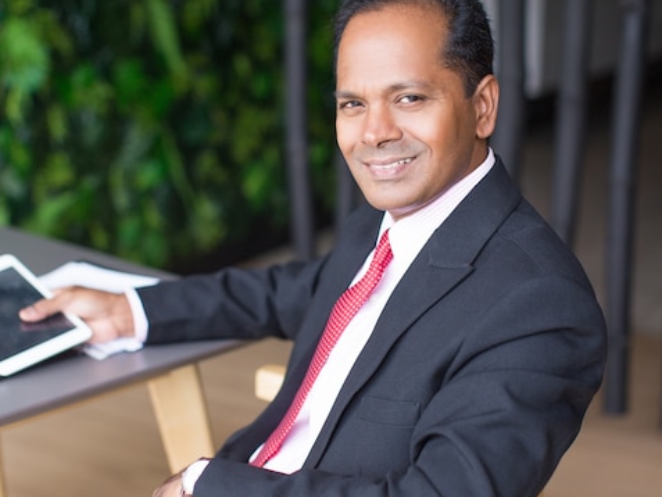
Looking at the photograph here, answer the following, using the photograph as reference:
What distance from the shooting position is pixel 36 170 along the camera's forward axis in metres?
4.01

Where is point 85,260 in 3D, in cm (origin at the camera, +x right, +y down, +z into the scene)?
(-46, 2, 215)

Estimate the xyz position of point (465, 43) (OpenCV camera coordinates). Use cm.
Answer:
(16, -25, 140)

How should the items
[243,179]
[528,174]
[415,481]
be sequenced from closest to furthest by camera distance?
[415,481], [243,179], [528,174]

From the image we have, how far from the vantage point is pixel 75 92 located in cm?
405

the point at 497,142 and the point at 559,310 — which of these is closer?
the point at 559,310

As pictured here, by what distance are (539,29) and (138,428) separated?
375cm

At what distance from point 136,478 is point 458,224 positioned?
192cm

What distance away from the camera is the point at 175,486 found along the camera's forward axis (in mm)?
1416

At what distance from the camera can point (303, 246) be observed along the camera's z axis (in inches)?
156

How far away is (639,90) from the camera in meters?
3.24

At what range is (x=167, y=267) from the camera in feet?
15.1

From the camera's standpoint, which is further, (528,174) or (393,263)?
(528,174)

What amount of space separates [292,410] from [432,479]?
0.40m

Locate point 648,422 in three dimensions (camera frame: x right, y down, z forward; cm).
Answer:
(94, 52, 343)

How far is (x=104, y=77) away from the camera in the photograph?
4.15 meters

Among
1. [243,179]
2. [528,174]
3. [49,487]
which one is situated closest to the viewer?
[49,487]

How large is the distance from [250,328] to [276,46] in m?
3.19

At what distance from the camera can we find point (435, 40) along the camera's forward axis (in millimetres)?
1380

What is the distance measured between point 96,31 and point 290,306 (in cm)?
248

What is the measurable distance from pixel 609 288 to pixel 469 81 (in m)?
2.10

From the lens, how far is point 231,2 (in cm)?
463
